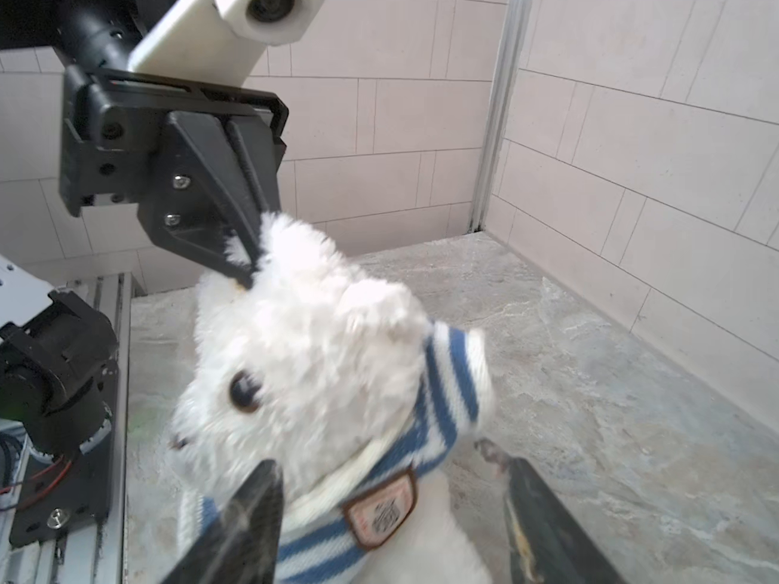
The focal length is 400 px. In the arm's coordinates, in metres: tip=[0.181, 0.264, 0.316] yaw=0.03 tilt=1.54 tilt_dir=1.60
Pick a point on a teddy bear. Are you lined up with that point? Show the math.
Teddy bear: pixel (335, 386)
Going straight down, the gripper lands: below the picture
Offset right in the picture: about -0.014 m
Offset up in the picture: about 0.038 m
Picture right, in the arm's axes = (cos(yaw), sin(yaw)) = (cos(0.03), sin(0.03)) = (1.000, 0.030)
Picture up, in the arm's axes = (-sin(yaw), cos(yaw)) = (-0.030, 1.000)
Move = offset right * picture right + offset up * picture up = -0.014 * (1.000, 0.030) + 0.038 * (-0.030, 1.000) = (-0.015, 0.038) m
Goal = tip + move = (0.181, 0.264) + (-0.015, 0.038) = (0.166, 0.302) m
Distance to move = sqrt((-0.015)^2 + 0.038^2) = 0.041 m
Lined up (within 0.02 m)? 0.041 >= 0.02, so no
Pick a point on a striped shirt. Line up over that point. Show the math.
Striped shirt: pixel (431, 436)
Going straight down, the gripper lands: below the picture
Offset right in the picture: about 0.021 m
Offset up in the picture: about 0.039 m
Picture right, in the arm's axes = (cos(yaw), sin(yaw)) = (cos(0.03), sin(0.03)) = (1.000, 0.030)
Picture up, in the arm's axes = (-sin(yaw), cos(yaw)) = (-0.030, 1.000)
Move = offset right * picture right + offset up * picture up = 0.021 * (1.000, 0.030) + 0.039 * (-0.030, 1.000) = (0.020, 0.040) m
Goal = tip + move = (0.181, 0.264) + (0.020, 0.040) = (0.201, 0.304) m
Distance to move = sqrt(0.020^2 + 0.040^2) = 0.045 m
Lined up already (within 0.02 m)? 0.045 >= 0.02, so no
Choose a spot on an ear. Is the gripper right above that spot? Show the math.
Ear: pixel (379, 309)
Going straight down, the gripper lands: below the picture
Offset right in the picture: about -0.001 m
Offset up in the picture: about 0.053 m
Picture right, in the arm's axes = (cos(yaw), sin(yaw)) = (cos(0.03), sin(0.03)) = (1.000, 0.030)
Picture up, in the arm's axes = (-sin(yaw), cos(yaw)) = (-0.030, 1.000)
Move = offset right * picture right + offset up * picture up = -0.001 * (1.000, 0.030) + 0.053 * (-0.030, 1.000) = (-0.003, 0.053) m
Goal = tip + move = (0.181, 0.264) + (-0.003, 0.053) = (0.178, 0.317) m
Distance to move = sqrt((-0.003)^2 + 0.053^2) = 0.053 m
Lined up (within 0.02 m)? 0.053 >= 0.02, so no
